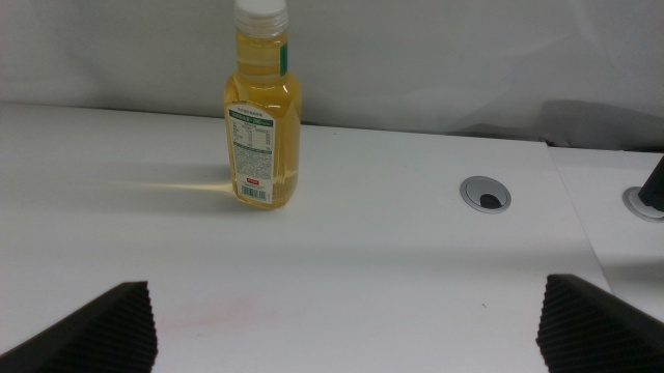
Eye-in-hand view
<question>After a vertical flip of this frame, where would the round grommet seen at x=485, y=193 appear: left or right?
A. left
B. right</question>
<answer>B</answer>
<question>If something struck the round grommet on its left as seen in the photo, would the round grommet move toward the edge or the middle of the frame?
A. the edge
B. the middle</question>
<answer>A</answer>
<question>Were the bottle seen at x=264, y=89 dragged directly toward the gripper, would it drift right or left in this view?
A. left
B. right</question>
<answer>B</answer>
